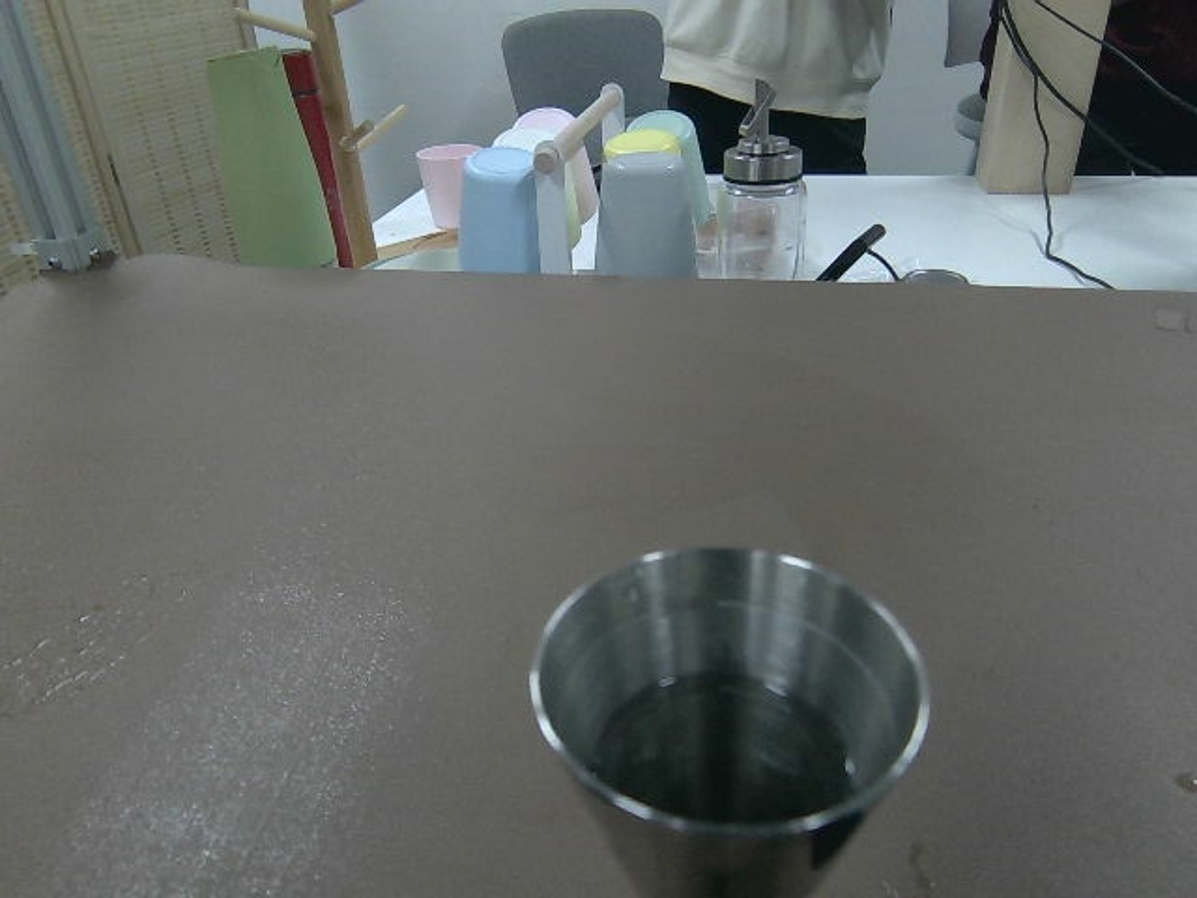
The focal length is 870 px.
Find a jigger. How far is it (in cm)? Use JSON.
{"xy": [730, 700], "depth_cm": 12.9}
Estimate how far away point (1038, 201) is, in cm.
101.7
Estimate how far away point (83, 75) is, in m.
1.280
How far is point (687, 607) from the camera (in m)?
0.127
